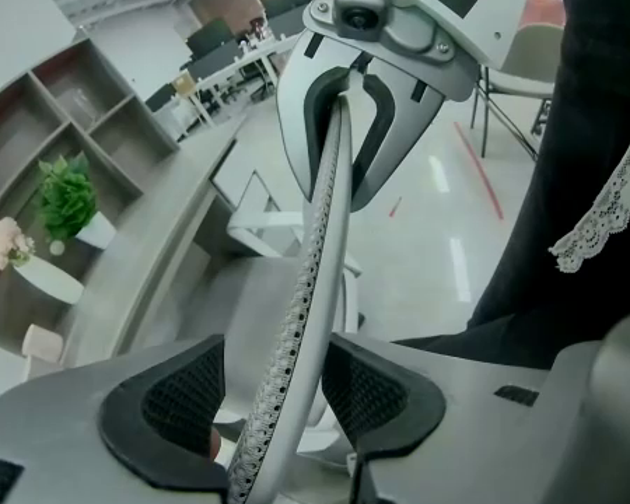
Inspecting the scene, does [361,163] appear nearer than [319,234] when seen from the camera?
No

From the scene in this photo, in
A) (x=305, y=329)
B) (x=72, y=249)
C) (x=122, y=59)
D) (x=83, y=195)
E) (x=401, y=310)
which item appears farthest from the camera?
(x=122, y=59)

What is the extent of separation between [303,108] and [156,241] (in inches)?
16.46

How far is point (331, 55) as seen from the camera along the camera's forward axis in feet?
0.30

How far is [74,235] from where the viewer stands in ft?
1.10

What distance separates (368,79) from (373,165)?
0.05m

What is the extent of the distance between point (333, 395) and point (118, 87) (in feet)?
3.17

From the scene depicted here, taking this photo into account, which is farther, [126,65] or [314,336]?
[126,65]

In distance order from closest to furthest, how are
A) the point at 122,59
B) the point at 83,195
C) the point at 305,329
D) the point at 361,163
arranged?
the point at 305,329 → the point at 361,163 → the point at 83,195 → the point at 122,59

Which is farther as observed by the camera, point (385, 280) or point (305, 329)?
point (385, 280)

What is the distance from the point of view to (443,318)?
31.04 inches

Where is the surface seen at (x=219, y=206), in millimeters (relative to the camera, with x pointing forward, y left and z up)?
(569, 280, 134)

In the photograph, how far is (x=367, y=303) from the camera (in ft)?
2.96

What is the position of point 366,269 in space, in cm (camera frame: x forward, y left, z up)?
(97.7, -23.2, -8.0)

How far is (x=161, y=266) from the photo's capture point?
370mm

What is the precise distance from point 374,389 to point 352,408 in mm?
22

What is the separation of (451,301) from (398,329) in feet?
0.79

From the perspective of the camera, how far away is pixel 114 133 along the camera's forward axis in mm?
469

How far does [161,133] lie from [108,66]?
0.32 meters

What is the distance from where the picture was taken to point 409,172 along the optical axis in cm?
118.4

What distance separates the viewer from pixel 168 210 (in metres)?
0.42

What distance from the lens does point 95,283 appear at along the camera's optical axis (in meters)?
0.35

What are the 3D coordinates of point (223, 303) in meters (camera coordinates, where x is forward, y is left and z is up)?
(0.720, 0.329, -0.195)
